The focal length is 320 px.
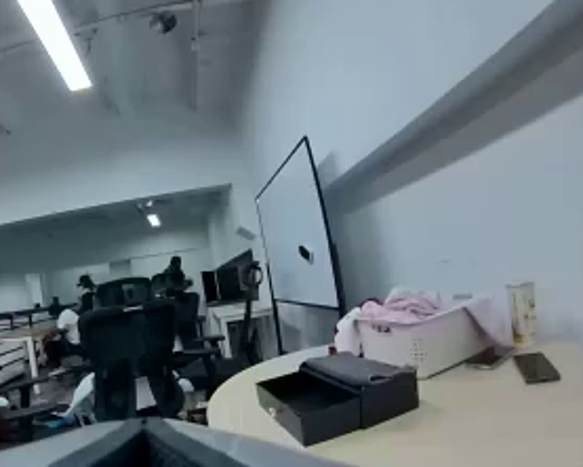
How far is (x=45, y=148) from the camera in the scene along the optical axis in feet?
9.562

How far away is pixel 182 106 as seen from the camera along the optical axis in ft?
11.737

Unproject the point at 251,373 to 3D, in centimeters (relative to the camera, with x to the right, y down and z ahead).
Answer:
(-10.5, 45.1, 98.7)

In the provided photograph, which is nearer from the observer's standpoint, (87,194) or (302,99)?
(302,99)

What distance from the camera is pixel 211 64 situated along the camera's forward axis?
2911 millimetres

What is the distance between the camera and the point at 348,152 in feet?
5.338

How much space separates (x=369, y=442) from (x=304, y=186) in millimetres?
1453

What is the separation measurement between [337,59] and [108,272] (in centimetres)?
383.1

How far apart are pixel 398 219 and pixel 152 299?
1215mm

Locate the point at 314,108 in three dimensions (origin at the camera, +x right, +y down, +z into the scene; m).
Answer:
(0.157, -0.698, 1.849)

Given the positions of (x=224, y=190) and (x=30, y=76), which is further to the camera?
(x=224, y=190)

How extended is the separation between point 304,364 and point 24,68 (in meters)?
3.427

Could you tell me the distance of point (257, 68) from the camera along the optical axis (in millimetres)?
2536

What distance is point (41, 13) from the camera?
1.348 metres

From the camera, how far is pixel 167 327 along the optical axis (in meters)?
1.460

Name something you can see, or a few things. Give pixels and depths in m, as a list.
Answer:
- box (348, 394): 0.604 m

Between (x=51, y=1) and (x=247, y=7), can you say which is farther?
(x=247, y=7)

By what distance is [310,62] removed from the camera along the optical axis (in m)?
1.764
